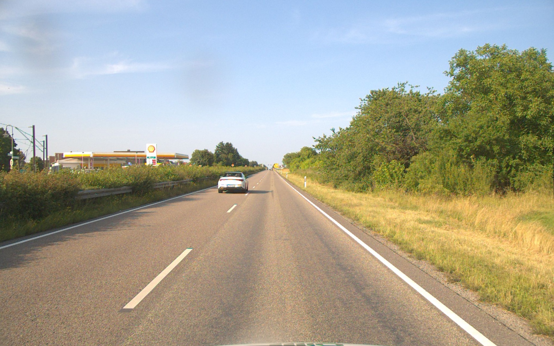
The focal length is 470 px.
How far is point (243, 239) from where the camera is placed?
34.2 feet

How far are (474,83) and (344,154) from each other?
42.7 ft

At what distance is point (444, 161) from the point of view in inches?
1116

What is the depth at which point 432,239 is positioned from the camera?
10.6 m

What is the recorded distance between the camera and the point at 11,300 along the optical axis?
5433 millimetres

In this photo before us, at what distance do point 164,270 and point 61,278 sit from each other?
1418 mm

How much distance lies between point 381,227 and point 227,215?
579cm

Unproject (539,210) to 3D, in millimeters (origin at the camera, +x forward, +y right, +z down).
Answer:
(20184, 11167, 1645)

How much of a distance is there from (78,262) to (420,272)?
5560 millimetres

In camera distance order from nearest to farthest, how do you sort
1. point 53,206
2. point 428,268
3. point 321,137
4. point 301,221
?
point 428,268
point 53,206
point 301,221
point 321,137

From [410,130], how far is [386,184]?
1461 centimetres

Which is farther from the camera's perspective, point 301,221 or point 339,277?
point 301,221

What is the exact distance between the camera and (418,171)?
95.8ft

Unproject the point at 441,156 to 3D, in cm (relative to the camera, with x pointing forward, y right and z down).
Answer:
(2851, 978, -81)

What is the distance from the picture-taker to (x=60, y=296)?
18.7 ft

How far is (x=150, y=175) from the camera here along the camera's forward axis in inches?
957

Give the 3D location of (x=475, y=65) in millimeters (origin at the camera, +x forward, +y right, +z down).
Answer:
(33072, 13800, -7060)

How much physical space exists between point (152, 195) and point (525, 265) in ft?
58.3

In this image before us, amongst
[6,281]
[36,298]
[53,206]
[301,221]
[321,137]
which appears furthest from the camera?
[321,137]

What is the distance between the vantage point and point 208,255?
8468 mm

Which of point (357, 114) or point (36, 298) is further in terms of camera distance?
point (357, 114)

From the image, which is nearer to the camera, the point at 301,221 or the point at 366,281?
the point at 366,281

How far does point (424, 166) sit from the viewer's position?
28.9m
